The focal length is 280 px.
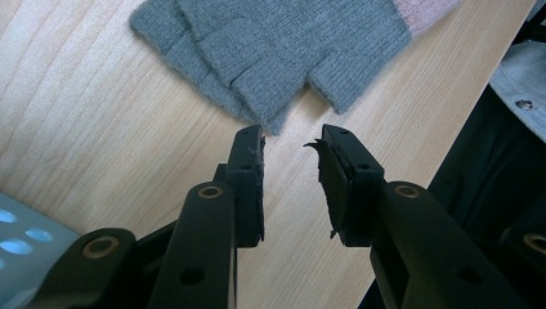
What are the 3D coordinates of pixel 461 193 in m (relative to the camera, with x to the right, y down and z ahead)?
(0.138, 0.029, 0.201)

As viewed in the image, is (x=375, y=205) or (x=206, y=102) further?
(x=206, y=102)

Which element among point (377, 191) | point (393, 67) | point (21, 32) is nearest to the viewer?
point (377, 191)

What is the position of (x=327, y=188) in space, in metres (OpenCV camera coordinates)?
(0.021, 0.013, 0.102)

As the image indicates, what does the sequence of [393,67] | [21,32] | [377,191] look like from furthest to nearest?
[393,67], [21,32], [377,191]

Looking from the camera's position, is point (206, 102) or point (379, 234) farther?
point (206, 102)

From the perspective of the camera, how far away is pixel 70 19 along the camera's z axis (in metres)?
0.130

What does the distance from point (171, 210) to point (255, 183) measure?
0.079 m

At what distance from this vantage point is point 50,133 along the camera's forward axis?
129 millimetres

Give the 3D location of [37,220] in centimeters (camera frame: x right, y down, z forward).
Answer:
(-10.0, 2.9, 11.9)

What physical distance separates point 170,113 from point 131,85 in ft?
0.074

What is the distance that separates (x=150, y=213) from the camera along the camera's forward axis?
140 millimetres

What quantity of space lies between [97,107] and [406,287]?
14.5 centimetres

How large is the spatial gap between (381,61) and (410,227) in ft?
0.388

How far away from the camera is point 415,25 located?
0.521ft

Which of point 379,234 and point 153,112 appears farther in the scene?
point 153,112

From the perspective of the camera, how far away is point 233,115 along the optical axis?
5.88 inches

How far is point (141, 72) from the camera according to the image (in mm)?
138

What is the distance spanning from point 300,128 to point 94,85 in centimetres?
10.7

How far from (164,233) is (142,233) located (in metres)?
0.079

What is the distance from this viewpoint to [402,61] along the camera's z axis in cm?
17.7

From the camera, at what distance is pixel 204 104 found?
14.6cm

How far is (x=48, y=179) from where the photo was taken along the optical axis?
129 millimetres
